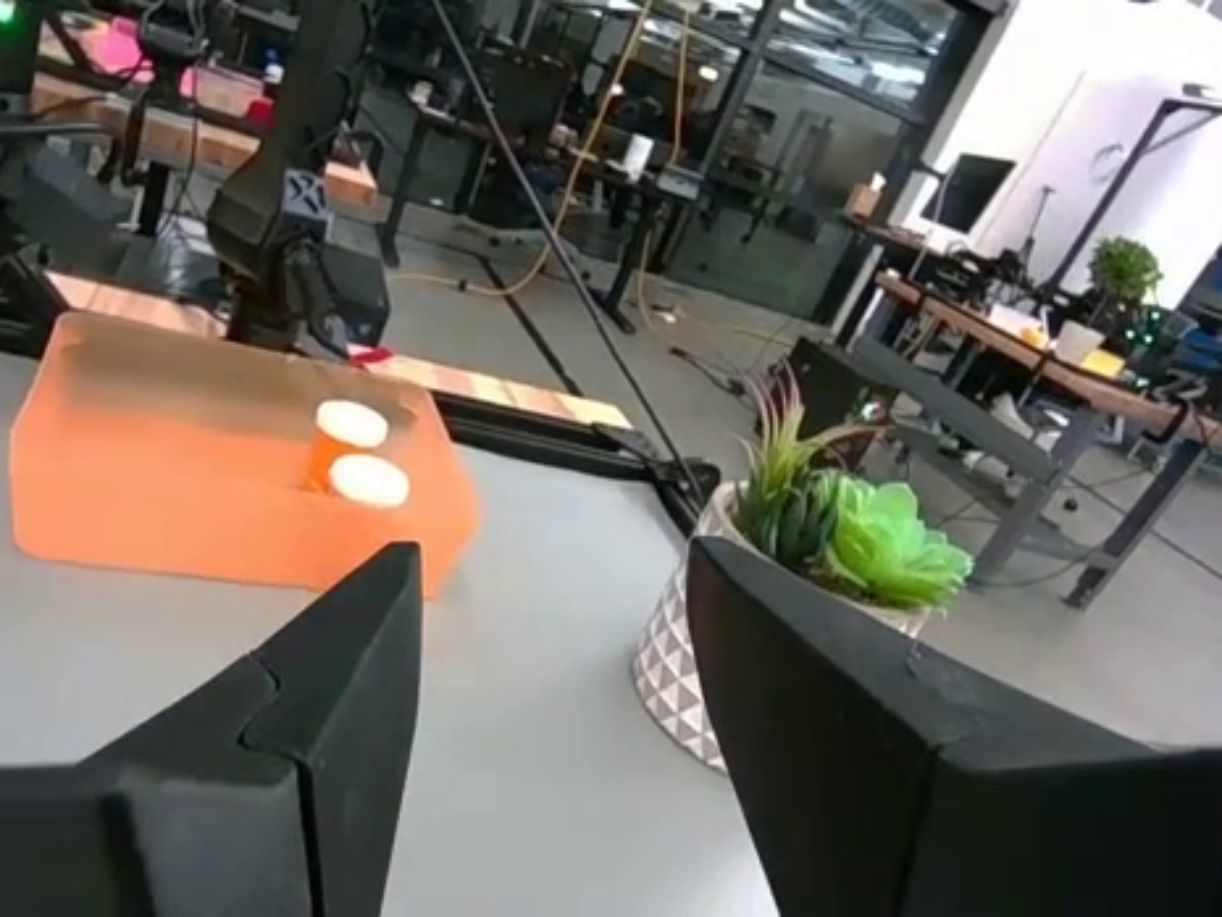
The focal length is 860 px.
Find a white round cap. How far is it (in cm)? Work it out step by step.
Position in the image: (348, 419)
Edges: (319, 410), (385, 436)
Span in the image = √((385 - 319)² + (436 - 410)²) = 71 px
Actual span ≈ 4.5 cm
Distance from the camera = focal length × actual span / span in the image = 860 × 4.5 / 71 = 54.5 cm
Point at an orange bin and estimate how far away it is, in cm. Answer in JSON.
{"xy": [166, 419], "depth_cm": 59.2}
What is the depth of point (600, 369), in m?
3.584
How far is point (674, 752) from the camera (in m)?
0.466
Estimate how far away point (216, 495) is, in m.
0.436
